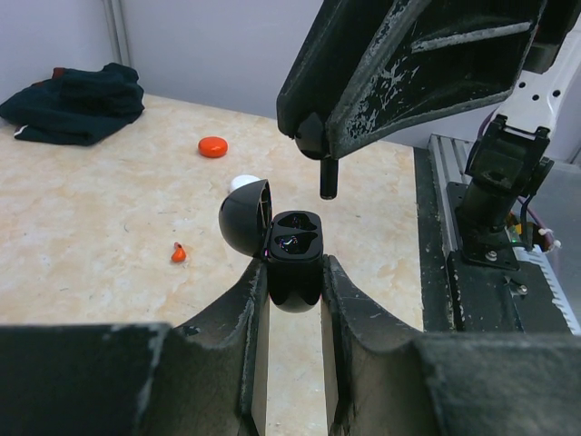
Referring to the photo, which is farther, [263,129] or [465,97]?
[263,129]

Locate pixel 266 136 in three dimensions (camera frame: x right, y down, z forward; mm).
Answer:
(-55, -157, 681)

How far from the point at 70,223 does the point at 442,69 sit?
0.452 meters

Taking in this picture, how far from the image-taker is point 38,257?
38.2 centimetres

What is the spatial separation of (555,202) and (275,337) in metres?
0.547

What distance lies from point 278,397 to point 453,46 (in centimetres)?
27.8

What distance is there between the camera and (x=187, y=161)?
0.576 meters

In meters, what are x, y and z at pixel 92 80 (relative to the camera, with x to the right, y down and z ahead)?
(-0.344, -0.234, 0.594)

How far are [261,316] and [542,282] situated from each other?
449mm

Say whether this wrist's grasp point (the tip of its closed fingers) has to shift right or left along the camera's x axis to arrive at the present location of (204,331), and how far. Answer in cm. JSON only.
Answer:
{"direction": "left", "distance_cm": 2.0}

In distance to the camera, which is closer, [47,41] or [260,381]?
[260,381]

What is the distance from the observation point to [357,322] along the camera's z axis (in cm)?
8.2

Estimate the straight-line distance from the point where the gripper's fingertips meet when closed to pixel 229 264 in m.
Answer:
0.269

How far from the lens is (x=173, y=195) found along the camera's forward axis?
1.635 feet

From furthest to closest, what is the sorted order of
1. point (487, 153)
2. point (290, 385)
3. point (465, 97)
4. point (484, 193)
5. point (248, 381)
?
point (484, 193)
point (487, 153)
point (290, 385)
point (465, 97)
point (248, 381)

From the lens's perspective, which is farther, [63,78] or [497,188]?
[63,78]

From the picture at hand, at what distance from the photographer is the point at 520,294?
406mm

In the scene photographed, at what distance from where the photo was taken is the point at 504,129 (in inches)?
16.64

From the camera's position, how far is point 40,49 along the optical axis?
2.094 ft

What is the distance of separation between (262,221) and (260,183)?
1.8cm

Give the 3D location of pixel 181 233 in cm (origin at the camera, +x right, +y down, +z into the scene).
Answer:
(-14.1, 1.9, 43.7)

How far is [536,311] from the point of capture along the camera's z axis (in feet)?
1.278

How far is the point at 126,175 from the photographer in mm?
525

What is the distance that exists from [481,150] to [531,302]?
0.617ft

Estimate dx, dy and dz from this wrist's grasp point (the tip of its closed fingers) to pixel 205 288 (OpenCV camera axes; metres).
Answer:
(-0.095, 0.054, 0.225)

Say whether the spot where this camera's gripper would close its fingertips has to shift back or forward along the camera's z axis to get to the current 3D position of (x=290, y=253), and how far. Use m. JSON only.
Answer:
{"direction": "back", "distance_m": 0.025}

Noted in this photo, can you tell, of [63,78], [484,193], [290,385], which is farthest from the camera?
[63,78]
